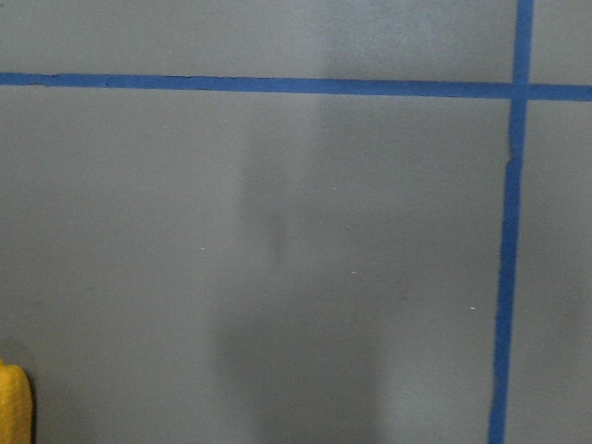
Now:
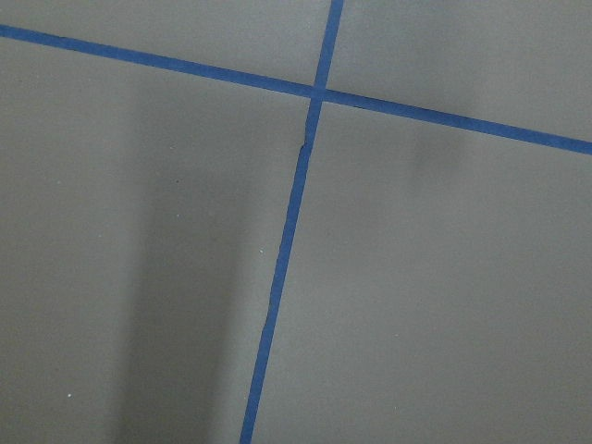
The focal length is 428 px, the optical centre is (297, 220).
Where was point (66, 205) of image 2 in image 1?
[211, 276]
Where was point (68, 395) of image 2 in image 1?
out of view
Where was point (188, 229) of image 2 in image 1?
[366, 289]
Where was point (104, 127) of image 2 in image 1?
[247, 174]
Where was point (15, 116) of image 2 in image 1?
[143, 176]
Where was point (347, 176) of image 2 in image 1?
[577, 193]
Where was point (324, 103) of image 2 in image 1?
[529, 101]
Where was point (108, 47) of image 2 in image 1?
[244, 79]
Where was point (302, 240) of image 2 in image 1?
[526, 287]
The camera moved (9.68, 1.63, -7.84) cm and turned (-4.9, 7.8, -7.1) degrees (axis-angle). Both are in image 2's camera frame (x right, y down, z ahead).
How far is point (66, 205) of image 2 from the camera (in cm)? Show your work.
Match in image 1: (211, 276)
Lens distortion: small
Corrected for the turn = (211, 276) rotated by (4.9, -7.8, 7.1) degrees = (145, 226)
Parallax in x = 145 − 66 = 79 px
Pixels from centre = 145 − 297 = -152 px
Depth = (focal length × move right − pixels from centre × move ahead) ÷ parallax = (428 × 9.68 − (-152) × (-7.84)) ÷ 79 = (4143.04 − 1191.68) ÷ 79 = 2951.36 ÷ 79 = 37.4 cm
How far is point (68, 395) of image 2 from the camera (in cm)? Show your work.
Match in image 1: out of view, so can't triangulate
Depth by eye ≈ 38.1 cm
